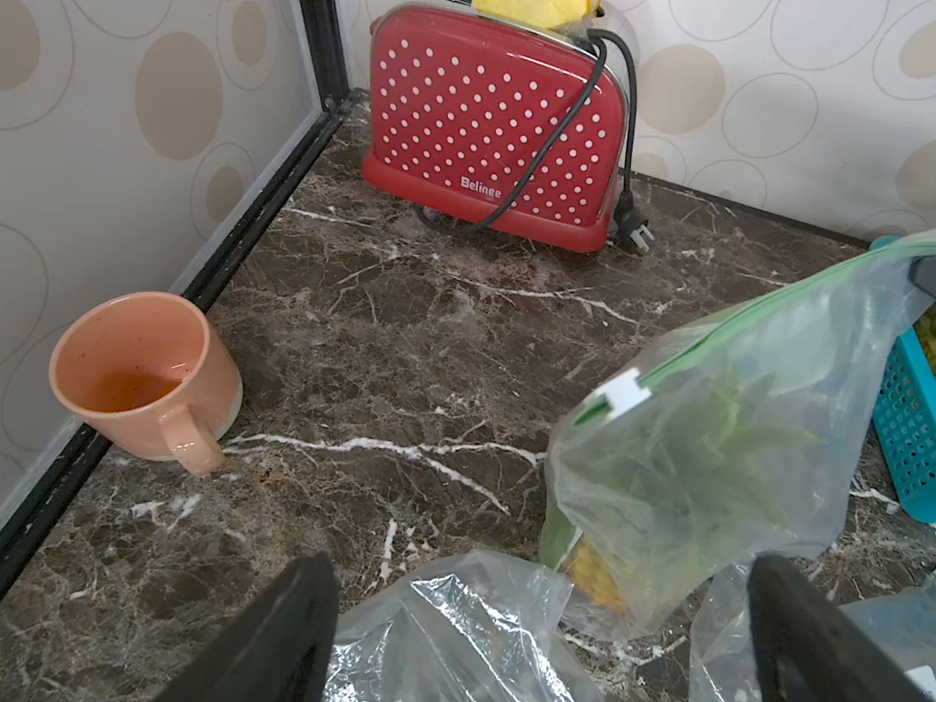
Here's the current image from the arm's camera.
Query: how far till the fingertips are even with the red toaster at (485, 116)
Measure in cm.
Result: 42.5 cm
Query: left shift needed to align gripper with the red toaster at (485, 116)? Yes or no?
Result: yes
